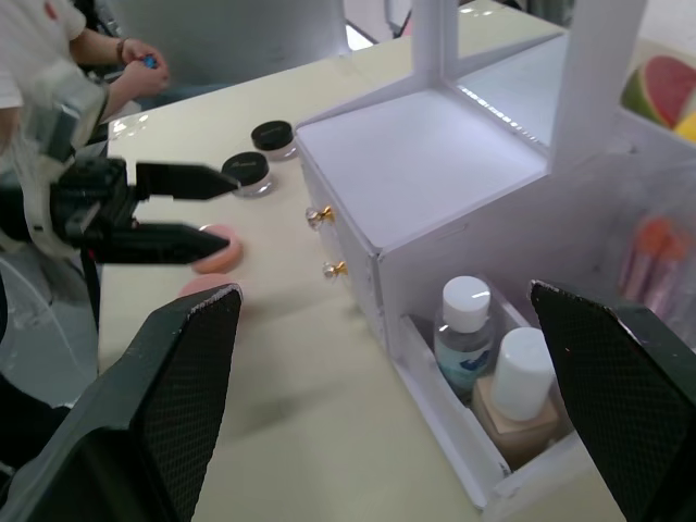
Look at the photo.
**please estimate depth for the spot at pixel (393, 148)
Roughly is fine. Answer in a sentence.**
The photo places the spot at pixel (393, 148) at a depth of 30 cm.

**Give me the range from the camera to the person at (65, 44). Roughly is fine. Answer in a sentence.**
The distance between the lens and the person at (65, 44) is 64 cm.

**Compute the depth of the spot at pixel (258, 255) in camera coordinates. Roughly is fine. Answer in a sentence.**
The depth of the spot at pixel (258, 255) is 42 cm.

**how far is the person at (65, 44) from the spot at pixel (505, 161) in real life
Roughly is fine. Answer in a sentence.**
Measured in 3D, the distance from the spot at pixel (505, 161) to the person at (65, 44) is 70 cm.

